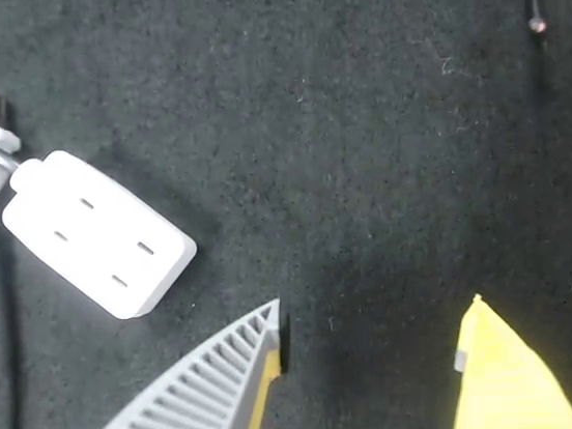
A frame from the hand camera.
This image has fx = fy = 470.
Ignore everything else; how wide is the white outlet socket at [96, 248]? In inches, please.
About 1.2 in.
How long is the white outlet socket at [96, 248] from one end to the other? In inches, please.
around 2.4 in
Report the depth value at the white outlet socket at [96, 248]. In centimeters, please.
The white outlet socket at [96, 248] sits about 13.9 cm away.
